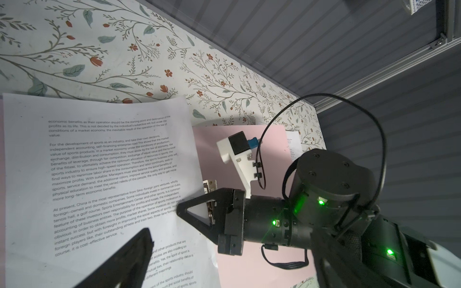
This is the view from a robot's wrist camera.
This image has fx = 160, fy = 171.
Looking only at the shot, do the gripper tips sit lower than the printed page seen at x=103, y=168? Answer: Yes.
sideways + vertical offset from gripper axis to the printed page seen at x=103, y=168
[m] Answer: 0.172 meters left and 0.039 meters down.
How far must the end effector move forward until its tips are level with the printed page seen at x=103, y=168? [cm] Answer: 12.4 centimeters.
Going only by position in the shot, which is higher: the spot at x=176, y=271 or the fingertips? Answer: The fingertips.
